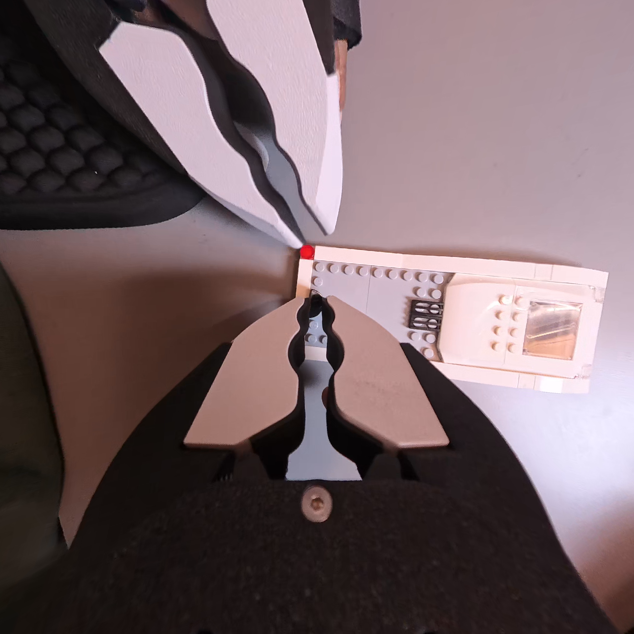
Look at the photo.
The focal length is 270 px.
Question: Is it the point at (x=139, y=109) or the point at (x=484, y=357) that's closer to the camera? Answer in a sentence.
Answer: The point at (x=139, y=109) is the nearer one.

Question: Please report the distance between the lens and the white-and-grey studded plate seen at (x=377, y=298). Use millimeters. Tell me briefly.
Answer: Roughly 148 millimeters.

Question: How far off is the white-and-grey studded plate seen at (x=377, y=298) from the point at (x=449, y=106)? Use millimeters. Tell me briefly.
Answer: 112 millimeters

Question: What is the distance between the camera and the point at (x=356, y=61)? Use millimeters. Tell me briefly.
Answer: 148 millimeters.

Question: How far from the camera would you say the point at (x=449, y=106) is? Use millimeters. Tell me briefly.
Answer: Roughly 146 millimeters.

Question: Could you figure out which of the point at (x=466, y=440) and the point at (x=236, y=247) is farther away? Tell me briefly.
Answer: the point at (x=236, y=247)

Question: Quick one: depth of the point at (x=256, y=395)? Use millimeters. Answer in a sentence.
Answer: That's 76 millimeters.

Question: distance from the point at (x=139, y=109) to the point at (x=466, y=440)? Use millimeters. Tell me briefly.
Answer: ~147 millimeters

